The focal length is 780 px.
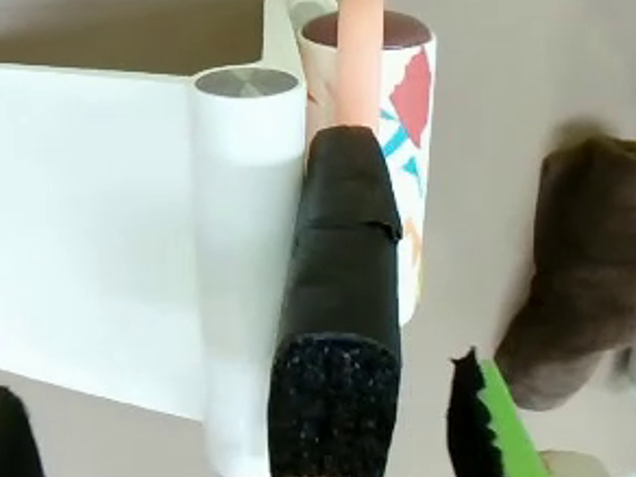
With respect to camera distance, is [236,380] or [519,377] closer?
[236,380]

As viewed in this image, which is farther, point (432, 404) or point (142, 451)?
point (432, 404)

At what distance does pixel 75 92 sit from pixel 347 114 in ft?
0.234

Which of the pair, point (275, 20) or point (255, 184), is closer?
point (255, 184)

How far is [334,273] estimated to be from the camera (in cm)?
13.3

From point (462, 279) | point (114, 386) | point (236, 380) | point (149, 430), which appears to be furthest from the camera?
point (462, 279)

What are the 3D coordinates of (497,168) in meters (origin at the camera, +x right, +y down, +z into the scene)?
(0.088, -0.033, 0.375)

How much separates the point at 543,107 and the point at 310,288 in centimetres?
28.3

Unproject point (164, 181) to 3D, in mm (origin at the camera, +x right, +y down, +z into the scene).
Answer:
(-37, -14, 189)

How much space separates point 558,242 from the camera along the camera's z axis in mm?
410

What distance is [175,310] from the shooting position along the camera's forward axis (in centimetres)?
20.6

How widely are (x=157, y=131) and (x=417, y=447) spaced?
0.994 feet

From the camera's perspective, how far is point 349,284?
0.131 m

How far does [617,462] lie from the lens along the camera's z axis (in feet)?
2.206

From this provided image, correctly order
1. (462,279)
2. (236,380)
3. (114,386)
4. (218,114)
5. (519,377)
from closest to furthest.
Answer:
(218,114)
(236,380)
(114,386)
(462,279)
(519,377)

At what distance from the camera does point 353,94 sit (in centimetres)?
20.5

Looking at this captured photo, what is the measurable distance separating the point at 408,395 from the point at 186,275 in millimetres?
231

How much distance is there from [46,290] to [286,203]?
0.287 ft

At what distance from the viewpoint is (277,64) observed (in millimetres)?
212

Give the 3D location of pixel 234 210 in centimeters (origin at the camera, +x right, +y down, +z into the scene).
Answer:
(-1.8, -0.6, 17.0)

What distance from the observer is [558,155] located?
0.404 meters

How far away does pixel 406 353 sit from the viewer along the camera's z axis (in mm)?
386

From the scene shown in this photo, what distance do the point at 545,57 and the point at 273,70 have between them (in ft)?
0.777
